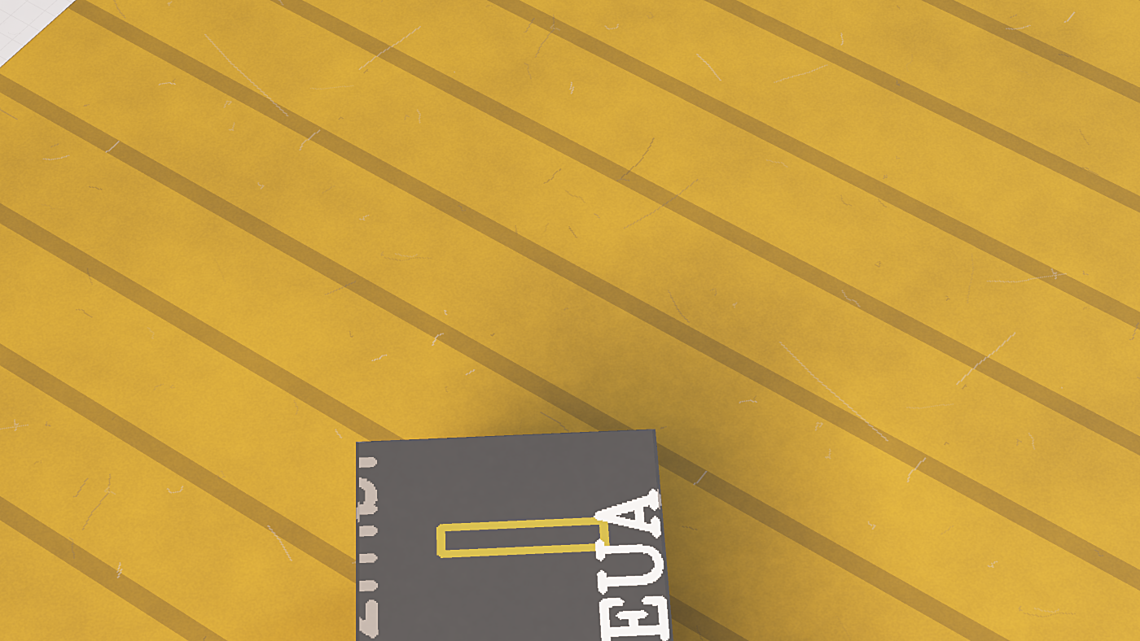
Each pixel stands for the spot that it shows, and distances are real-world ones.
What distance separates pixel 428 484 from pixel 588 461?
34 mm

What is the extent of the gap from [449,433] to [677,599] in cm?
8.6

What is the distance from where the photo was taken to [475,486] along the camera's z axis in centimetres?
56.3

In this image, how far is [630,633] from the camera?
1.775 ft

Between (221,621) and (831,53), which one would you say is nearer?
(221,621)

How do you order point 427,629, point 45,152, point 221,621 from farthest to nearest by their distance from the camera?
1. point 45,152
2. point 221,621
3. point 427,629

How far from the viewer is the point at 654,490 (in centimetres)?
56.2

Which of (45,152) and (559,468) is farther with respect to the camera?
(45,152)

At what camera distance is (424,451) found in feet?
1.866

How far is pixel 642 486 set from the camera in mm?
563

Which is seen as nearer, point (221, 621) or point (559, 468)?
point (559, 468)

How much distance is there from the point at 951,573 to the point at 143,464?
0.765 feet

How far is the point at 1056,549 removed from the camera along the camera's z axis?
747 mm

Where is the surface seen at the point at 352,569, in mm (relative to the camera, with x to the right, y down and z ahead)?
(-61, 70, 744)

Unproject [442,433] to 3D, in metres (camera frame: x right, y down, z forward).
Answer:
(-0.037, 0.033, 0.772)

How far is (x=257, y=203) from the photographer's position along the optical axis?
825 mm

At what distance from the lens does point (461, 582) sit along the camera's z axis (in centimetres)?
54.9

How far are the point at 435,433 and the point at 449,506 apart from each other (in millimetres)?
212

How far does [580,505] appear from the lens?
1.838 ft

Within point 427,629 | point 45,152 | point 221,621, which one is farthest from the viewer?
point 45,152

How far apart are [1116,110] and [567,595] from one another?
37.0cm

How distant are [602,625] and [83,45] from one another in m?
0.395

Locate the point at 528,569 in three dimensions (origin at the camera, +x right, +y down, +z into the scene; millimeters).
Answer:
(-9, 52, 550)
